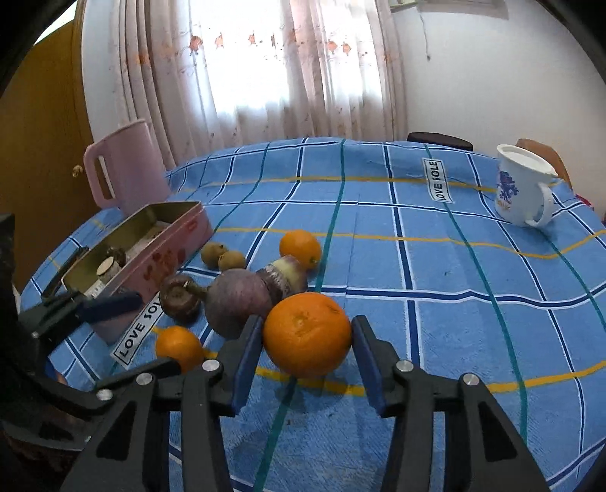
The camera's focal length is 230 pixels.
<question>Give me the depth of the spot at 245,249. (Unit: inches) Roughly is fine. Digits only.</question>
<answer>10</answer>
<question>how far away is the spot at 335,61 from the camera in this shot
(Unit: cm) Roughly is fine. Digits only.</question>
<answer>121</answer>
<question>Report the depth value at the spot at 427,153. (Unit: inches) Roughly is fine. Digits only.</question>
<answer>13</answer>
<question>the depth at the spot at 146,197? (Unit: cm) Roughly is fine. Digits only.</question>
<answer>43</answer>
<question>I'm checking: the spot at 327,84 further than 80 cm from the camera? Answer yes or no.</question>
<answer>Yes.</answer>
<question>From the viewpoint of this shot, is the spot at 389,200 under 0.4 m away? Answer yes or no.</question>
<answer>Yes.</answer>
